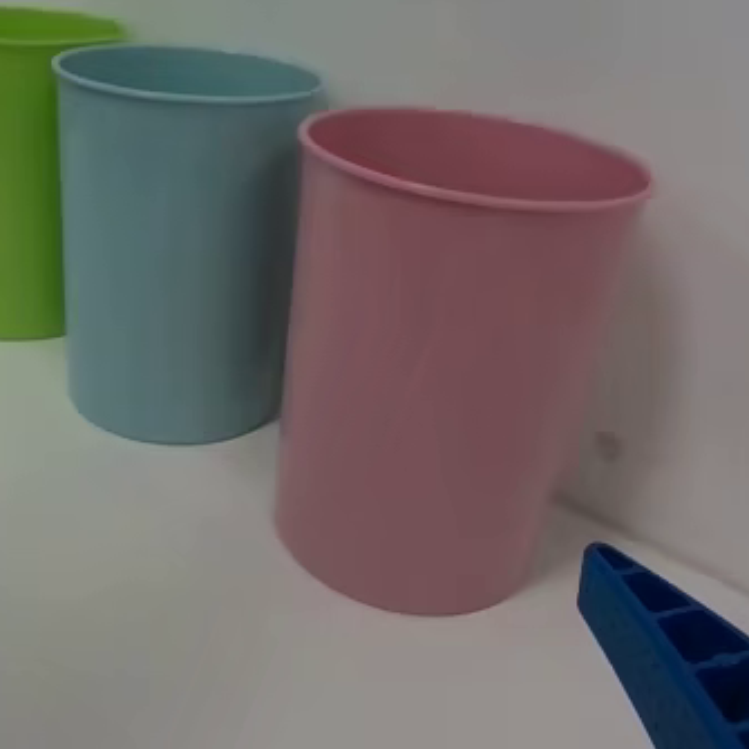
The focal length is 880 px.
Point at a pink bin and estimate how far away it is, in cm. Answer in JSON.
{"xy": [448, 316], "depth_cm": 37.0}
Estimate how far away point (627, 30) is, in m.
0.442
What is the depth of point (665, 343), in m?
0.475
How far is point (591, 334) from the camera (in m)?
0.393
